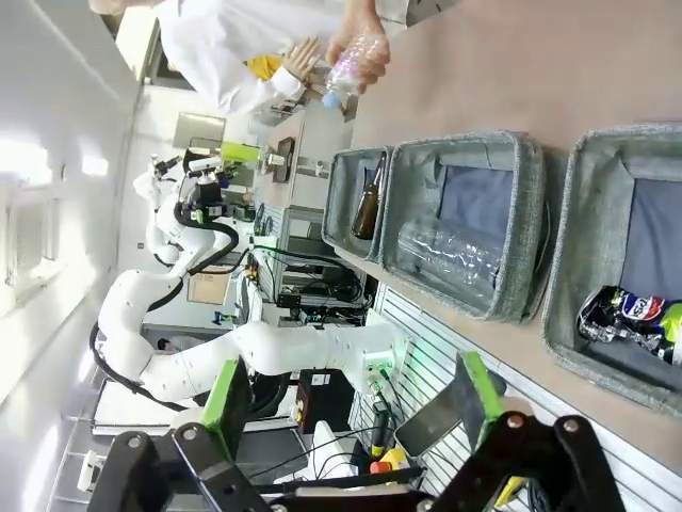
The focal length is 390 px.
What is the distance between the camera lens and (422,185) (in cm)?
65.2

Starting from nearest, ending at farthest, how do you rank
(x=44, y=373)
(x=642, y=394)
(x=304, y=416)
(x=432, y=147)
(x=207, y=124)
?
(x=642, y=394) → (x=432, y=147) → (x=304, y=416) → (x=44, y=373) → (x=207, y=124)

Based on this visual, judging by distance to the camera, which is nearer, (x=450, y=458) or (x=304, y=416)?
(x=450, y=458)

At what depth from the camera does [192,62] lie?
36.48 inches

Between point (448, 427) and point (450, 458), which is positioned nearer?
point (448, 427)

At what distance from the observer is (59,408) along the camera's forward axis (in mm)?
2717

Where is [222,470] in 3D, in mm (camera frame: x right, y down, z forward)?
(-29, 51, 82)

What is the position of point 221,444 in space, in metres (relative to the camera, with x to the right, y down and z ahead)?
(-0.033, 0.049, 0.094)

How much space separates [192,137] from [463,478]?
582.1cm

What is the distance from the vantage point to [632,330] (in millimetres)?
272

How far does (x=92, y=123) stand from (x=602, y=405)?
14.322 feet

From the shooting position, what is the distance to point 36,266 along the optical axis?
2.363 metres

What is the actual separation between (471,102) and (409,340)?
1.920 feet

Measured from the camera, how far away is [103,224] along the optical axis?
4179 millimetres

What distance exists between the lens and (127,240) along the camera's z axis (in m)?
5.001

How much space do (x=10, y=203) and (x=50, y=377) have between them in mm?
1638

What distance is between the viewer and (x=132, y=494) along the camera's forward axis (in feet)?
0.235
